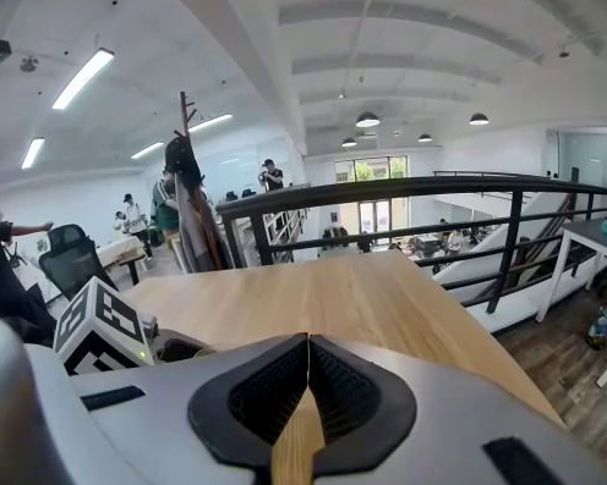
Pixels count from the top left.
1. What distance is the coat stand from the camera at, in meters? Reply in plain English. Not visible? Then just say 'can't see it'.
Seen from the camera, the coat stand lies at a depth of 0.96 m.
